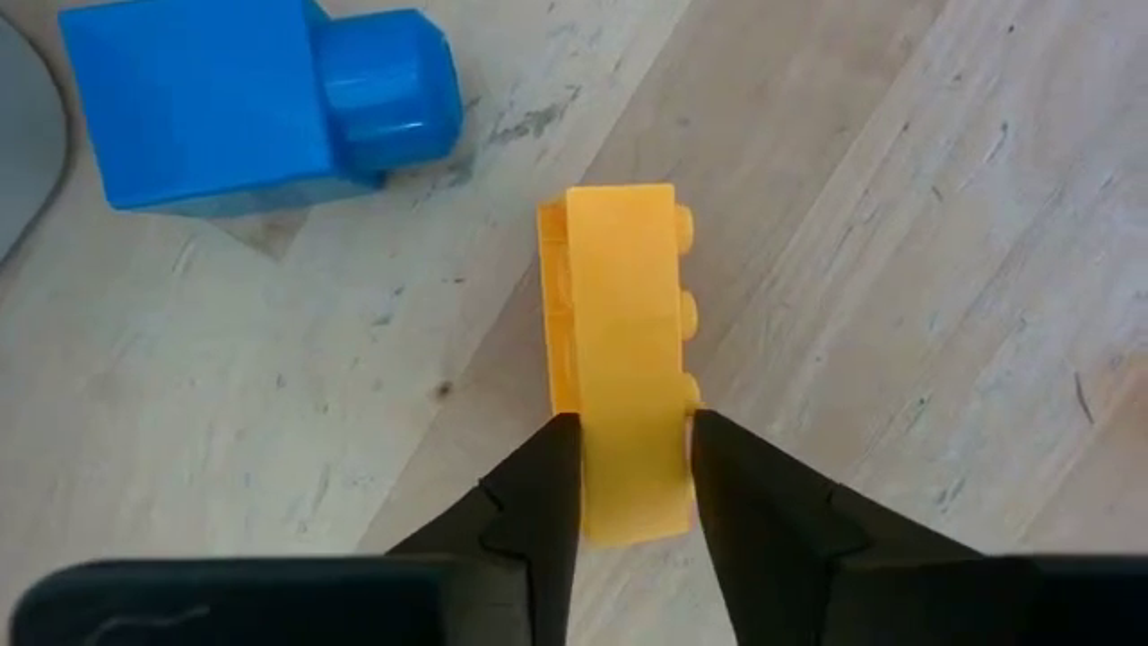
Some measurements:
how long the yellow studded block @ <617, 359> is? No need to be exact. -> roughly 6cm
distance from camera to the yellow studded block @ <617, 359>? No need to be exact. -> roughly 10cm
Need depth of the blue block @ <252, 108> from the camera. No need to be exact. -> roughly 9cm
